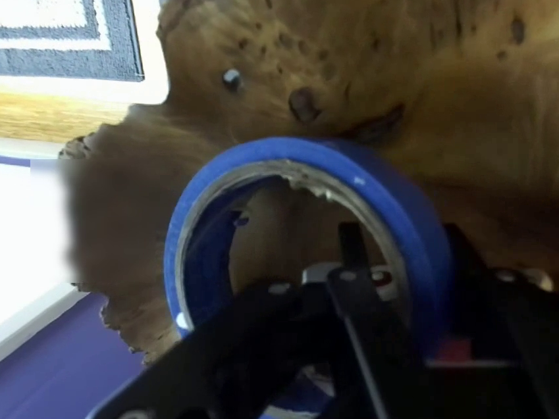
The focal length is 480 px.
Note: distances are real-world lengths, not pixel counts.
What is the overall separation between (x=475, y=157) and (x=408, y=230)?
0.040 meters

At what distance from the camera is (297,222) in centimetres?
18.0

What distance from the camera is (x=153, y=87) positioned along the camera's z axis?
3.924 ft

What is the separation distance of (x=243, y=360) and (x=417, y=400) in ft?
0.129

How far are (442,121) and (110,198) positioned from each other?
13.0cm

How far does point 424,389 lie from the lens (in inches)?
3.07

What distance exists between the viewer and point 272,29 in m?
0.143

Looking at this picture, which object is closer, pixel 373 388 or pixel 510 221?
pixel 373 388

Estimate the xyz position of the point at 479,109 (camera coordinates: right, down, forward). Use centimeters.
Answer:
(6.0, -3.0, 14.2)

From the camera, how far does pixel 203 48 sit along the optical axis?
0.155m

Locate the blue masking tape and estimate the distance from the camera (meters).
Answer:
(413, 208), 0.135 meters

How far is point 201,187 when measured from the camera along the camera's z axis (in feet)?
0.541

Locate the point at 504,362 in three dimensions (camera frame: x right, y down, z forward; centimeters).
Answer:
(4.7, 3.2, 9.9)

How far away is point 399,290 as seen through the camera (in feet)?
0.449

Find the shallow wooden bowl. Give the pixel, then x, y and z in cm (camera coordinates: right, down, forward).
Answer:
[479,62], at (5.7, -4.2, 13.4)

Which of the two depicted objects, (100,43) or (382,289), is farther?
(100,43)

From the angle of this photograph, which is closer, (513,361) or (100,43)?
(513,361)

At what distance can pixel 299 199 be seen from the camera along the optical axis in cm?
17.6
